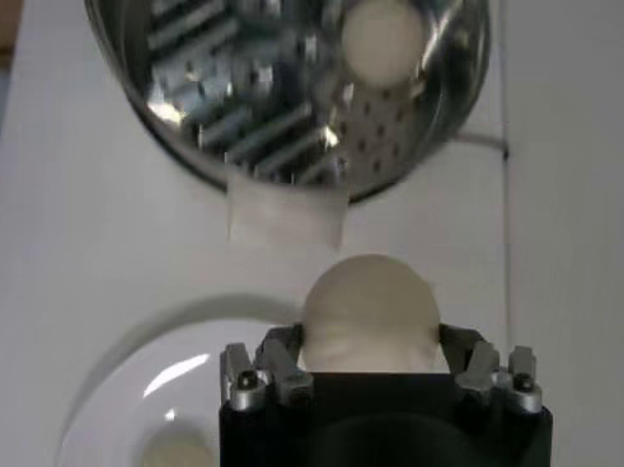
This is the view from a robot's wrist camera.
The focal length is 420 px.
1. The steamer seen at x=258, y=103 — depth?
14.1 inches
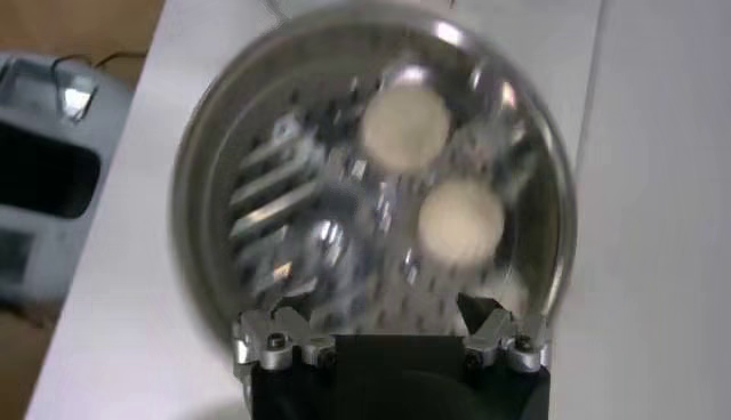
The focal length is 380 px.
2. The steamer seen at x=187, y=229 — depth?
9.6 inches
